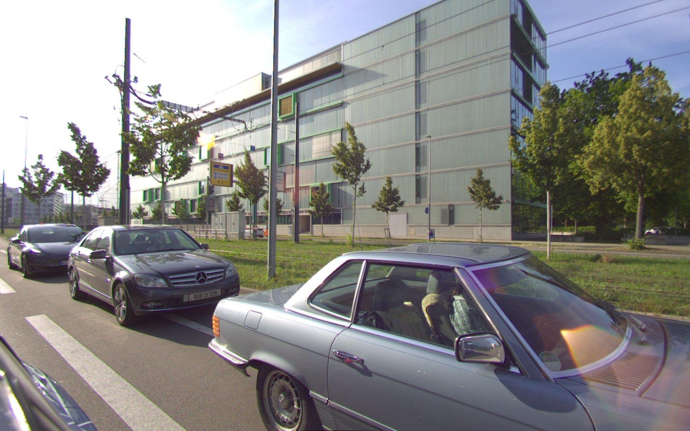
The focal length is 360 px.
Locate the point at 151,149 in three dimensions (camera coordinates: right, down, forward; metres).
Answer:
(-6.87, -2.30, 13.06)

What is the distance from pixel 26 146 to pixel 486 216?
4233 centimetres

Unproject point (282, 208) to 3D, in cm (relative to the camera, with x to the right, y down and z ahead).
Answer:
(-821, -78, 5171)

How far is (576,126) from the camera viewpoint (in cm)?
1260

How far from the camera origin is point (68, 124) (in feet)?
63.8

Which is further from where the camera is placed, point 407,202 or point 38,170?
point 407,202

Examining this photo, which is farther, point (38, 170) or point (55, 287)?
point (38, 170)

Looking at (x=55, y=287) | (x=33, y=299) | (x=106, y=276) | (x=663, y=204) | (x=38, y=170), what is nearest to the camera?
(x=106, y=276)

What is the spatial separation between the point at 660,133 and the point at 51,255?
29826 mm

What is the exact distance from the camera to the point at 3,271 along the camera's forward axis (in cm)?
1135

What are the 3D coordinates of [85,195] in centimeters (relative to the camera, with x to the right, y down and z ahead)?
(-1373, -97, 1936)

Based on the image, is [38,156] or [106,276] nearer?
[106,276]

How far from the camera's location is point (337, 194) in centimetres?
5000

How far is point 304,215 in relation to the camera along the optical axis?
54146mm

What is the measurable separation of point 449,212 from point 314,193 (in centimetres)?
1598

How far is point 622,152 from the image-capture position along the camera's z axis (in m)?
21.8

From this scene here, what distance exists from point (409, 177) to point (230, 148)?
130ft

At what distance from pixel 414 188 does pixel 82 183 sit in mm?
32259

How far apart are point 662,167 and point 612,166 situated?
248 centimetres

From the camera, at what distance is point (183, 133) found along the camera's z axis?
13354 mm

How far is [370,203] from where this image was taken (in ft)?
152

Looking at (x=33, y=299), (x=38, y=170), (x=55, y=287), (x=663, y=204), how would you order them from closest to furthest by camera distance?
(x=33, y=299), (x=55, y=287), (x=38, y=170), (x=663, y=204)

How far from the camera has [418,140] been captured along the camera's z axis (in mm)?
41845
